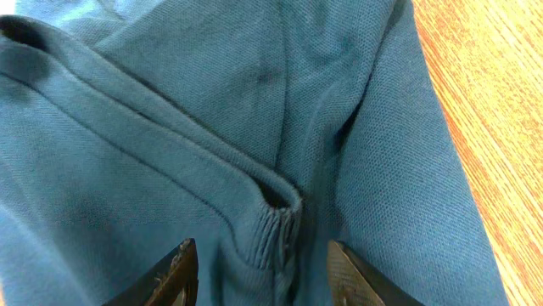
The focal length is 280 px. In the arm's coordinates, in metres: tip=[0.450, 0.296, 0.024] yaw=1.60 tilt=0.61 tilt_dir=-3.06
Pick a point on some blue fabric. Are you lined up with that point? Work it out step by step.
Blue fabric: at (226, 122)
Where the gripper would land if lowered vertically: (268, 251)
Gap right in the image ≈ -0.019 m
Gap up in the image ≈ 0.051 m
Image right, in the arm's axes = (cos(yaw), sin(yaw)) = (cos(1.60), sin(1.60)) = (-0.029, 1.000)
Image up, in the arm's axes = (-sin(yaw), cos(yaw)) = (-1.000, -0.029)
Move = gap right × image right + gap up × image up = -0.019 × (-0.029, 1.000) + 0.051 × (-1.000, -0.029) = (-0.050, -0.020) m
Goal = tip + move = (0.450, 0.296) + (-0.050, -0.020) = (0.400, 0.276) m
Length of the move = √((-0.050)² + (-0.020)²) = 0.054 m
Lined up (within 0.02 m)? 0.054 ≥ 0.02, so no
